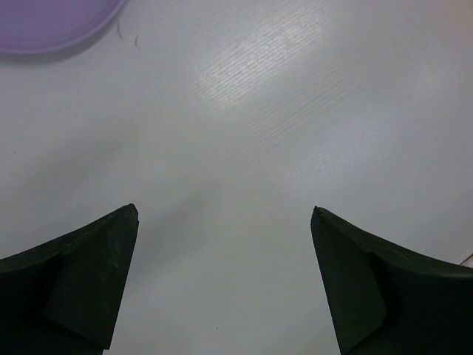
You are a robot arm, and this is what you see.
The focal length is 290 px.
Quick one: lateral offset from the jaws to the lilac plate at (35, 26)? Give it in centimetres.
16 left
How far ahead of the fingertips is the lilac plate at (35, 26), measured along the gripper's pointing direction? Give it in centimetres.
17
